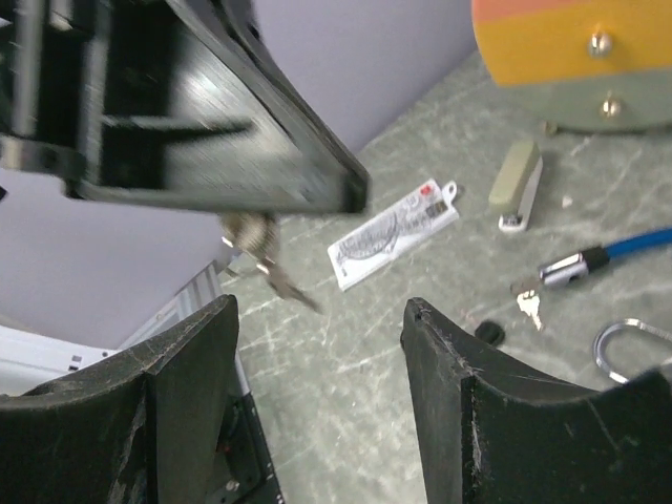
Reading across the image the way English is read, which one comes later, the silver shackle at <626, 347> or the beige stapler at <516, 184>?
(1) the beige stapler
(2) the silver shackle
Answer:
2
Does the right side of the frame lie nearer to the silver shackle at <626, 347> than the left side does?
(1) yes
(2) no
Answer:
1
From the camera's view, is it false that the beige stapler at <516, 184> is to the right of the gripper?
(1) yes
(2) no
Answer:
2
